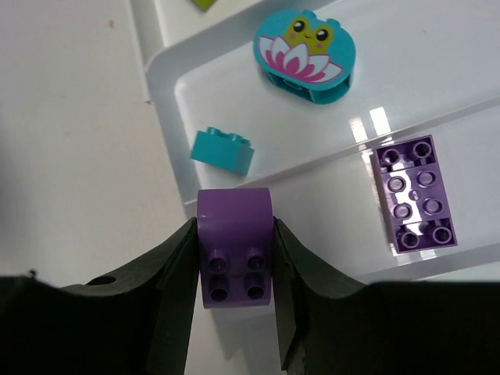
Out of the purple brick at (235, 216) and the tray at (427, 73), the one positioned farther from the gripper's fingertips is the tray.
Toward the small teal brick at (226, 151), the tray at (427, 73) must move in the image in this vertical direction: down.
If the small teal brick at (226, 151) were picked up and set down at the tray at (427, 73), it would have traveled across the image to the right.
Pushing the purple brick at (235, 216) to the small teal brick at (226, 151) moves it, in depth from the camera, farther
